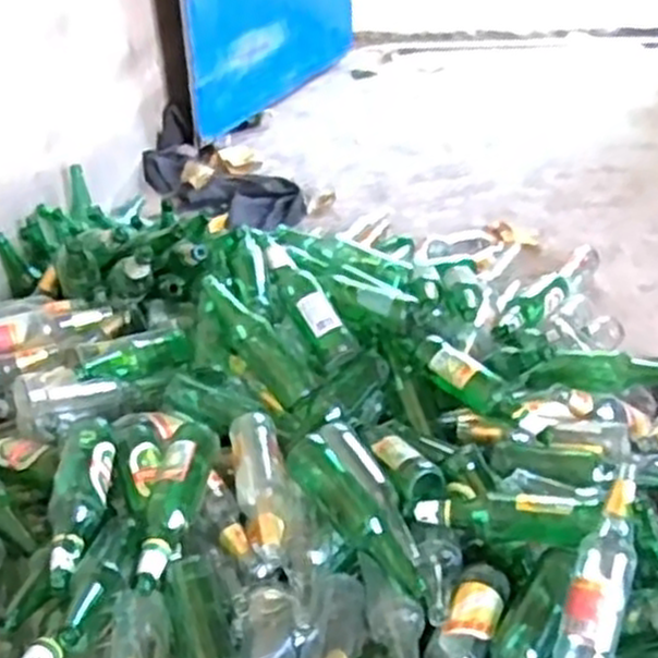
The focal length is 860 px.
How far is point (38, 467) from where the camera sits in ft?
3.948

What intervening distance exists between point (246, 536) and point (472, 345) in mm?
604

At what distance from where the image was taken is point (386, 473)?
3.962ft

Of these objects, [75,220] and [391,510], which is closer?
[391,510]

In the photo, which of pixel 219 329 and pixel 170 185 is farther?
pixel 170 185

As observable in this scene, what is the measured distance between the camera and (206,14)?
8.444 ft

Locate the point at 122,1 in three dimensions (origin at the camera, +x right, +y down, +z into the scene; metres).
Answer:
(-0.555, -0.872, 2.382)

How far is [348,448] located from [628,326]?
89.7 centimetres

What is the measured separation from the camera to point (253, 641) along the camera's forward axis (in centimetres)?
104.4

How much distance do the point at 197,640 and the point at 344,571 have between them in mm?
221

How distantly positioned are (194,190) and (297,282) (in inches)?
42.47

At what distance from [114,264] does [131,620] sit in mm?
674

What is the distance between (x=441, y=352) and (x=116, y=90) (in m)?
1.402

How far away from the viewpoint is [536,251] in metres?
2.112

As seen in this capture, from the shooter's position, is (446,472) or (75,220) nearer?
(446,472)

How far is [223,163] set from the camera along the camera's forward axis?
2.589 m

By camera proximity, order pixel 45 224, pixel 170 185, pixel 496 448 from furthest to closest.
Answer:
1. pixel 170 185
2. pixel 45 224
3. pixel 496 448

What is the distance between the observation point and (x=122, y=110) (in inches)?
94.34

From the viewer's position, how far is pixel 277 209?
2343 millimetres

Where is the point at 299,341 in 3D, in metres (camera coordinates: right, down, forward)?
(-0.050, 0.022, 1.428)

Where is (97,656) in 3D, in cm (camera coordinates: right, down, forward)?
(-28.8, 40.6, 102.1)

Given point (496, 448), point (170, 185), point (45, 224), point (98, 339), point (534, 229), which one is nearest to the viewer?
point (496, 448)

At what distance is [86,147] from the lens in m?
2.117
